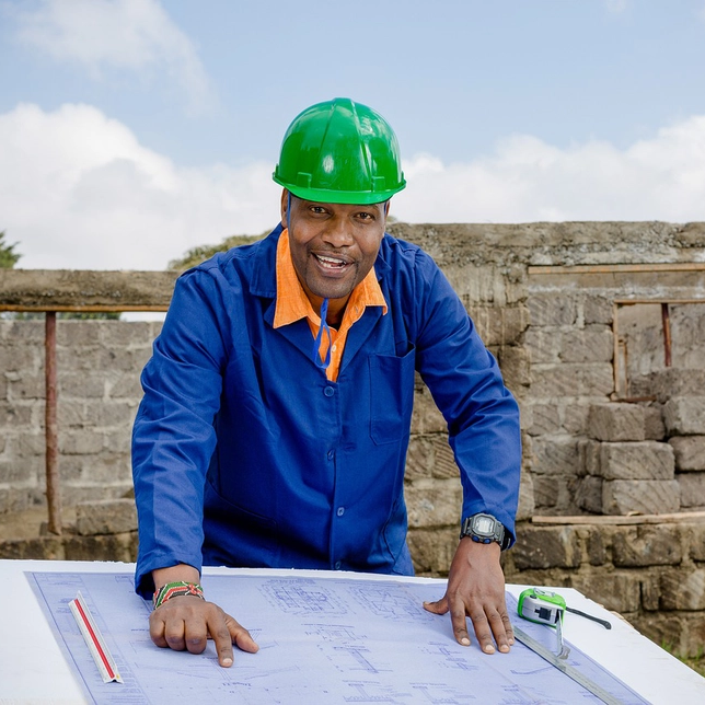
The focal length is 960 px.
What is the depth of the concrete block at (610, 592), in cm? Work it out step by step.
Endpoints: (572, 584), (640, 584)
Physical span ≈ 34.6 cm
Span in pixels = 640 - 572 = 68 px
Depth = focal length × physical span / span in pixels = 960 × 34.6 / 68 = 488.5 cm
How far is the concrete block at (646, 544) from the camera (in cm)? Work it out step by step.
Endpoints: (612, 548), (681, 544)
Physical span ≈ 35.0 cm
Span in pixels = √((681 - 612)² + (548 - 544)²) = 69 px
Depth = focal length × physical span / span in pixels = 960 × 35.0 / 69 = 487.0 cm
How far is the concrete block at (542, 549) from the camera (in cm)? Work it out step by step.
Endpoints: (511, 555), (580, 552)
Physical span ≈ 34.5 cm
Span in pixels = √((580 - 511)² + (555 - 552)²) = 69 px
Depth = focal length × physical span / span in pixels = 960 × 34.5 / 69 = 480.0 cm
